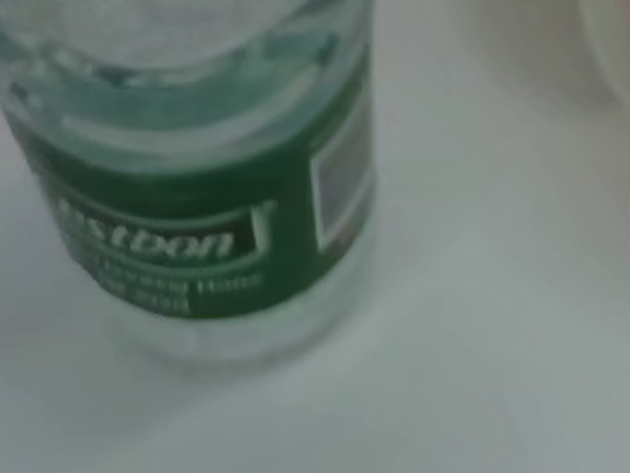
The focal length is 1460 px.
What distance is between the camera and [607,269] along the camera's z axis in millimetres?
287

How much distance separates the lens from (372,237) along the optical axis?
276 millimetres

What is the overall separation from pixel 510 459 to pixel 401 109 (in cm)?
7.9

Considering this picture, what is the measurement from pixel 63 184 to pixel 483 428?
0.10 meters

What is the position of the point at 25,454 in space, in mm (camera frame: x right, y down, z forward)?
(-54, 41, 274)

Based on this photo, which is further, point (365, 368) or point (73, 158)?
point (365, 368)

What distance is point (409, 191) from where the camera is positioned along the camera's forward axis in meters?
0.30

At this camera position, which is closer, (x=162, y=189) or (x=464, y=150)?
(x=162, y=189)

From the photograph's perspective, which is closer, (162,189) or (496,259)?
(162,189)

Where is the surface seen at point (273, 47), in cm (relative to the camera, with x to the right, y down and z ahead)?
(-0.5, -2.5, 19.3)

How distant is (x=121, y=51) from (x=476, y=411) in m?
0.12

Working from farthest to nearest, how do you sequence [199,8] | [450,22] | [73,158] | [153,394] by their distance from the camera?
[450,22], [153,394], [73,158], [199,8]

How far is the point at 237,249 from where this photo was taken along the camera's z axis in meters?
0.23

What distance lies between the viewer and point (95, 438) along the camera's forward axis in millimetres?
275

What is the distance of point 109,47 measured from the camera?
188 mm

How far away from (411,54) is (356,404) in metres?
0.08

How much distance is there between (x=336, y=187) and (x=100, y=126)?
0.05m

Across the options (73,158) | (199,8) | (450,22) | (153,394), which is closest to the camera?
(199,8)

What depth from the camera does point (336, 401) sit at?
0.28 meters

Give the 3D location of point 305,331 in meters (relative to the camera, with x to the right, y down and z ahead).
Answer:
(-0.002, 0.018, 0.273)

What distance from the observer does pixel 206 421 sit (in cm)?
27.6

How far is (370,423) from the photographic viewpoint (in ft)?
0.90

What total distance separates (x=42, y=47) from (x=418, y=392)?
11.7 cm
